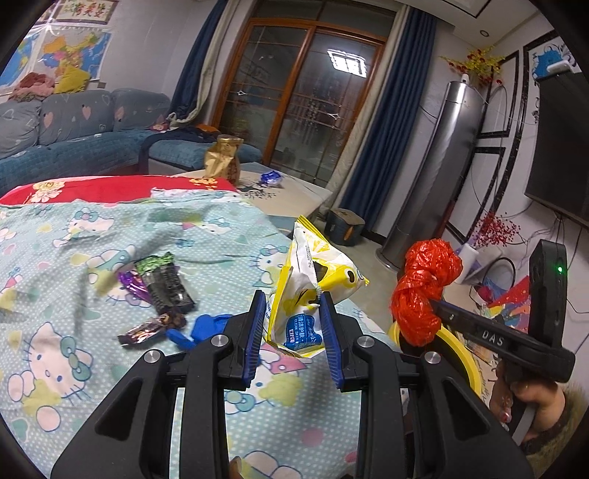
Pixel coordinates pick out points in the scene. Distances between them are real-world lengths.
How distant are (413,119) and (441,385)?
2.212 m

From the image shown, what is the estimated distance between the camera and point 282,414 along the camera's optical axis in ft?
0.531

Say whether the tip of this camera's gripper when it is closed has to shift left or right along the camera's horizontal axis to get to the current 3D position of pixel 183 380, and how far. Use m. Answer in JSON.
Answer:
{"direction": "left", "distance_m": 0.037}

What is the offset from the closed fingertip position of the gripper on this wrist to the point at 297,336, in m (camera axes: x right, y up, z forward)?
(0.003, -0.013, -0.023)

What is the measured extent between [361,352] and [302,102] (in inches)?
103.76

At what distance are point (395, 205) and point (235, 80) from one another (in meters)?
2.358

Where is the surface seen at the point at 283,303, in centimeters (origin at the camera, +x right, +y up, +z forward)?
(-0.5, -3.1, 11.4)

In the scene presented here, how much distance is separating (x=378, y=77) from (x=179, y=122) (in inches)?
82.75

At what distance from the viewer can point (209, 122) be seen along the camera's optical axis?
236.2 centimetres

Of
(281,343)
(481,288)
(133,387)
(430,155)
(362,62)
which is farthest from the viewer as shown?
(362,62)

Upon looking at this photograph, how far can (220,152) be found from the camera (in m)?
0.964

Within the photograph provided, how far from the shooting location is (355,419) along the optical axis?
169 mm

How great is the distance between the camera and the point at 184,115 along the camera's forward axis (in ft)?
6.716

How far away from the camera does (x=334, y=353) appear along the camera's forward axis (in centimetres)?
7.5

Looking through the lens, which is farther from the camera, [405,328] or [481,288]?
[481,288]

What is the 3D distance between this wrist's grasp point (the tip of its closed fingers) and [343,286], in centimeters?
3.4

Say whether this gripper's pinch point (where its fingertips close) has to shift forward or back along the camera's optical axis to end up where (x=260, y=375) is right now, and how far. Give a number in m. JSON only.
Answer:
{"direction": "forward", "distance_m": 0.064}

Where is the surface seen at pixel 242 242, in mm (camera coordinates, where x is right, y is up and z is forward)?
(-84, 0, 374)

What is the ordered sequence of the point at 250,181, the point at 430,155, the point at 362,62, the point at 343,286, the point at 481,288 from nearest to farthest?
the point at 343,286 → the point at 481,288 → the point at 250,181 → the point at 430,155 → the point at 362,62

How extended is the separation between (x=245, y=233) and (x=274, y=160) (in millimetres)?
2332

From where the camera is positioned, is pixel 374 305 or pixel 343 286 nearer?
pixel 343 286

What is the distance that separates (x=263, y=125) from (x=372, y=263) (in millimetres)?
1907

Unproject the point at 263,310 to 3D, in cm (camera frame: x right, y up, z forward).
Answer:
(-1.4, -3.2, 10.4)

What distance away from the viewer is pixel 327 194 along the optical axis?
61.62 inches

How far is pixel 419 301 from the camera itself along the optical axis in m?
0.192

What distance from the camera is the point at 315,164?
240.2cm

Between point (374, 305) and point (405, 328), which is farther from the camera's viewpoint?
point (374, 305)
